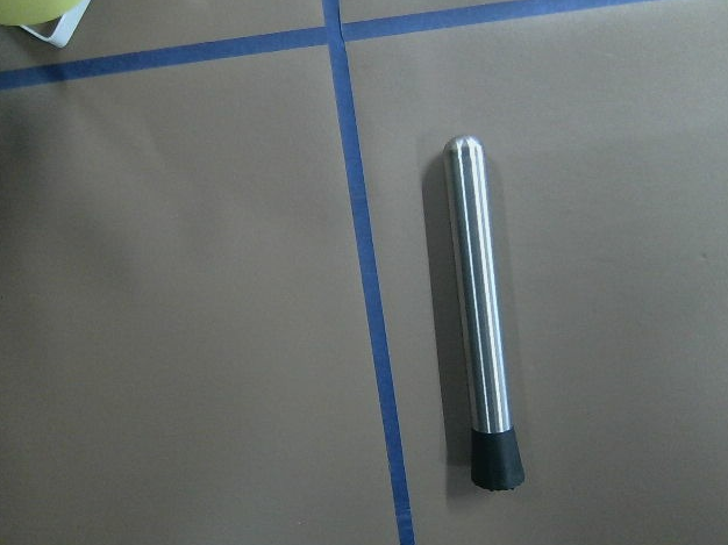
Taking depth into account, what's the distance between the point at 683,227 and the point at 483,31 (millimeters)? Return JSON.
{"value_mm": 169}

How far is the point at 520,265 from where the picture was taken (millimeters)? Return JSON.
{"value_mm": 330}

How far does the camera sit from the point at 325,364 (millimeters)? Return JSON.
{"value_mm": 332}

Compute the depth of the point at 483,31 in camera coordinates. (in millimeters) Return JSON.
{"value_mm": 312}

